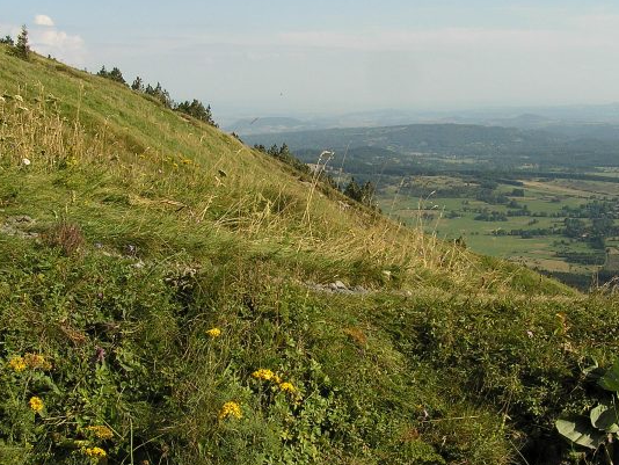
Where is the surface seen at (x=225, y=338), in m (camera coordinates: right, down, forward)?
(-0.62, 0.78, 4.47)

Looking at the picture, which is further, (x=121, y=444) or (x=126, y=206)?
(x=126, y=206)

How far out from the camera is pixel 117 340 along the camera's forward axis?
4.40 m

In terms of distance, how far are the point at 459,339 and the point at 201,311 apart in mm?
2322

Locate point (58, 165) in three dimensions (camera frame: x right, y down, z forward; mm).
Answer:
(-3187, -849, 7831)

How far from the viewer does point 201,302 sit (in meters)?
4.80

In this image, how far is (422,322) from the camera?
5553 mm

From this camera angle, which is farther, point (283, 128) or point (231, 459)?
point (283, 128)

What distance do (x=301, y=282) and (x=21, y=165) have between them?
3.66 metres

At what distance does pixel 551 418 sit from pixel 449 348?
1004 millimetres

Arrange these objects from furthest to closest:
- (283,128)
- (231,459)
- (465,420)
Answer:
(283,128)
(465,420)
(231,459)

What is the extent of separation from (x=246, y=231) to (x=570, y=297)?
405 cm

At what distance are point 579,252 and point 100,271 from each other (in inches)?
2064

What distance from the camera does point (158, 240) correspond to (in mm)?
5778

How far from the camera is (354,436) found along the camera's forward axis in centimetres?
435

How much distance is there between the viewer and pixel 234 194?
909 cm

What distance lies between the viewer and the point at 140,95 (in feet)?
144

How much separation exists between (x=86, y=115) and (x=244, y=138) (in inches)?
1134

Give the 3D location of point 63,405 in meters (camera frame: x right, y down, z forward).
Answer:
(-1.59, 1.12, 3.91)

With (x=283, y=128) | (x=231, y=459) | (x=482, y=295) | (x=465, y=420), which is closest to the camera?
(x=231, y=459)

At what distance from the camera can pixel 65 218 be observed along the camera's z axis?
5.57m

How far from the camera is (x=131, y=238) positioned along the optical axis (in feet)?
18.8
